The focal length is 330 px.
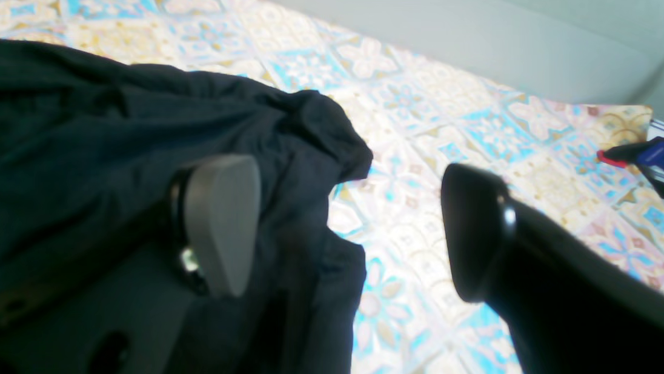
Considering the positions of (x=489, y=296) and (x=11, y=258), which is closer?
(x=489, y=296)

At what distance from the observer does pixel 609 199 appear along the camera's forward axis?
1.188 ft

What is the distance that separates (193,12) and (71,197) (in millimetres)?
282

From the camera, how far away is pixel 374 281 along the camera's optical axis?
242mm

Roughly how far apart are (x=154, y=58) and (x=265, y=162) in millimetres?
179

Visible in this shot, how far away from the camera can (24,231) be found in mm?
211

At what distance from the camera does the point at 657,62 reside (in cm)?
40.9

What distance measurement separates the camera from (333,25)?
465mm

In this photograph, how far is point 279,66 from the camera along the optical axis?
38.2cm

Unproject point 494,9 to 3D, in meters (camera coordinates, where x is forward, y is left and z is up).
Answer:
(0.413, -0.204, 0.222)

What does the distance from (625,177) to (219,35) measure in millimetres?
520

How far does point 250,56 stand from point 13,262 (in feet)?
0.929

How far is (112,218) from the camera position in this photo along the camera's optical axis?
231 mm

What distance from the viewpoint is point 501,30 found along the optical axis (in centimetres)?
42.7

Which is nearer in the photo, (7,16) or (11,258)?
(11,258)

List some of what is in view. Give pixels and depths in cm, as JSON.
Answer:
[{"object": "blue clamp", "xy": [652, 154], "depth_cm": 38.1}]

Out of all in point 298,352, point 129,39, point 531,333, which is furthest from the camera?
point 129,39

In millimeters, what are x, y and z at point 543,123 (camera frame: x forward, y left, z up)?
(429, -280, 83)
